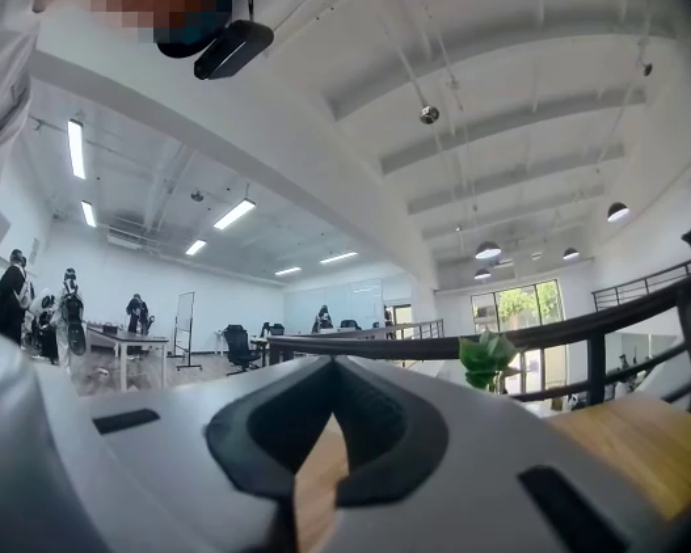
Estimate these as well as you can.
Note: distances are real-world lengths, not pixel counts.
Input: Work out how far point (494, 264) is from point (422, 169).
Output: Estimated: 3.74 m.
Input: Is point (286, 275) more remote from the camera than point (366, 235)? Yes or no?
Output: yes
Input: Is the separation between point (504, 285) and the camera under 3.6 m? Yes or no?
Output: no
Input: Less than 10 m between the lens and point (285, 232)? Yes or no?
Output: yes
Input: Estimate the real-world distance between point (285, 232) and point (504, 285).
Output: It's about 6.05 m.
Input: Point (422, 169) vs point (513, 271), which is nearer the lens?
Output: Point (422, 169) sits closer.
